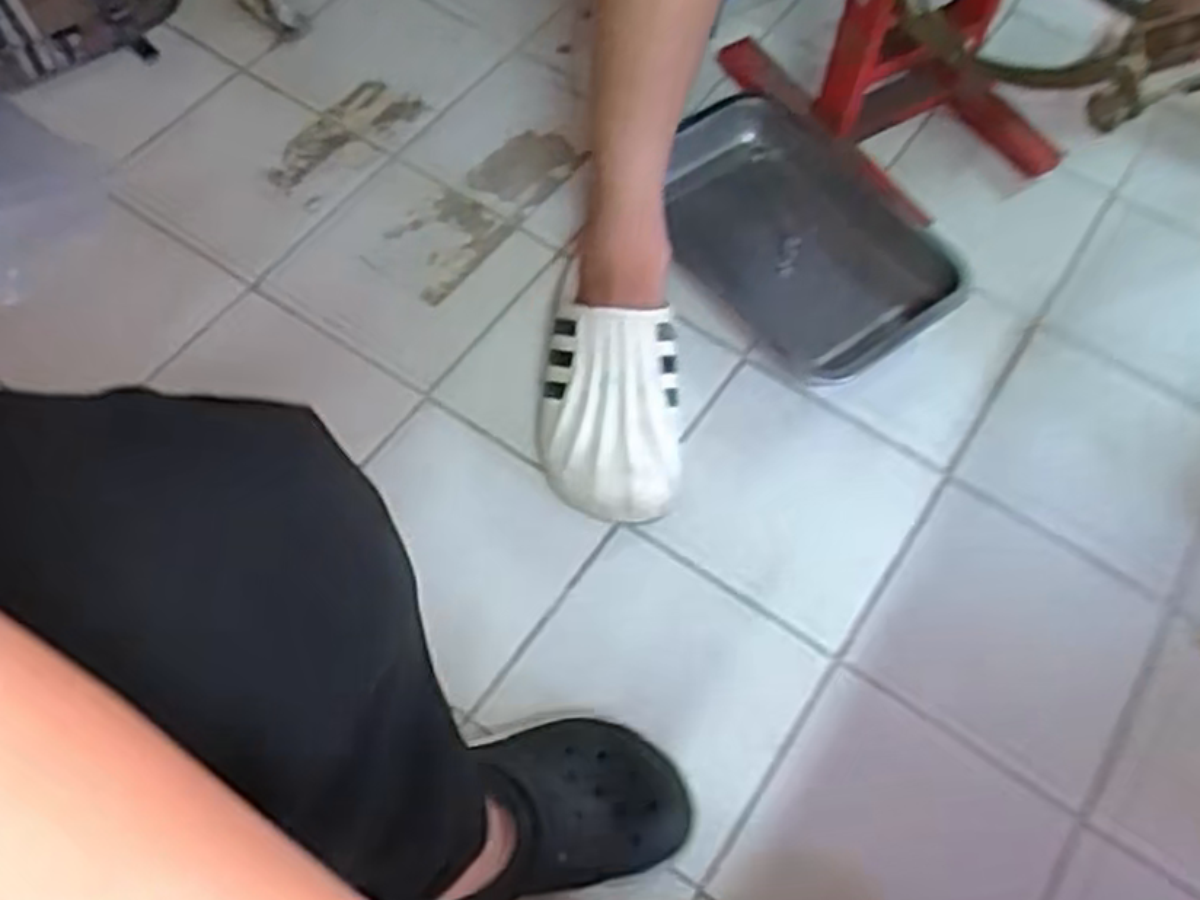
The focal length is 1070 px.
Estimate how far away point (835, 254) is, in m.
0.976
